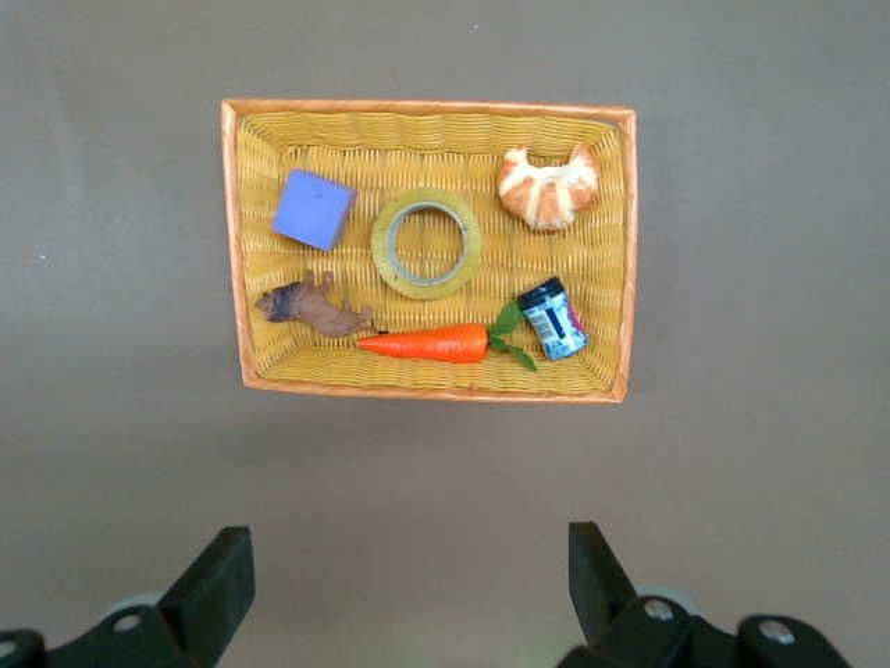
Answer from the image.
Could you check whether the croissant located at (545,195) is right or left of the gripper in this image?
right

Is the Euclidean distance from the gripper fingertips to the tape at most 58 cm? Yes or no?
yes

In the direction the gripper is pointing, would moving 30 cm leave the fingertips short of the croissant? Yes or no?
yes

